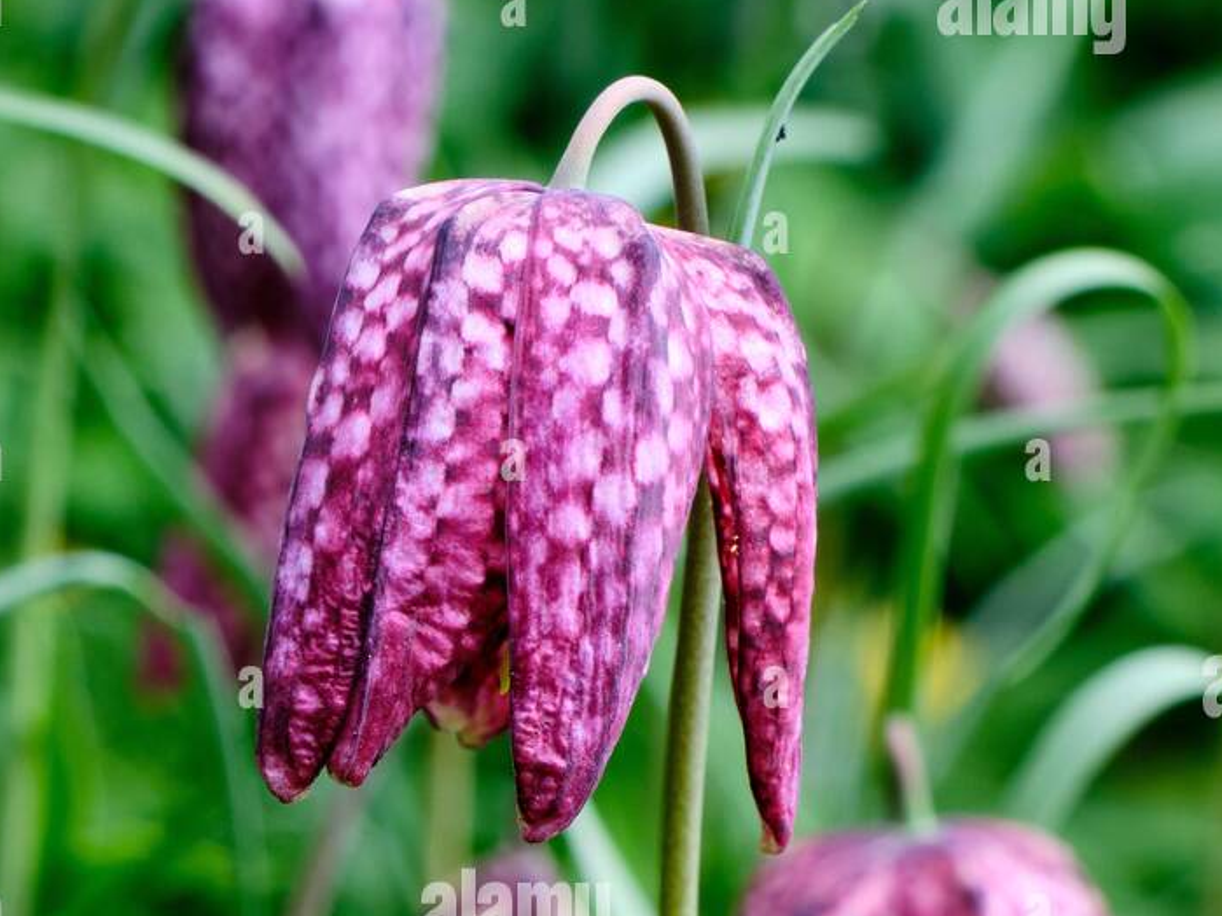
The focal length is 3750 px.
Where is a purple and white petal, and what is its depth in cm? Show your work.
Pixel: (761, 507)
Edges: (742, 250), (785, 843)
Size in pixels = sqrt((785 - 742)^2 + (843 - 250)^2) = 595 px
Actual size ≈ 3.8 cm
Distance = focal length * actual size / size in pixels = 3750 * 3.8 / 595 = 23.9 cm
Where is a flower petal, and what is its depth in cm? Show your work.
Pixel: (595, 486)
Edges: (562, 827), (614, 200)
Size in pixels = sqrt((614 - 562)^2 + (827 - 200)^2) = 629 px
Actual size ≈ 3.9 cm
Distance = focal length * actual size / size in pixels = 3750 * 3.9 / 629 = 23.3 cm
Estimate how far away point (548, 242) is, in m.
0.23
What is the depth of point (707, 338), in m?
0.24
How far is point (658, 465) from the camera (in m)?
0.23
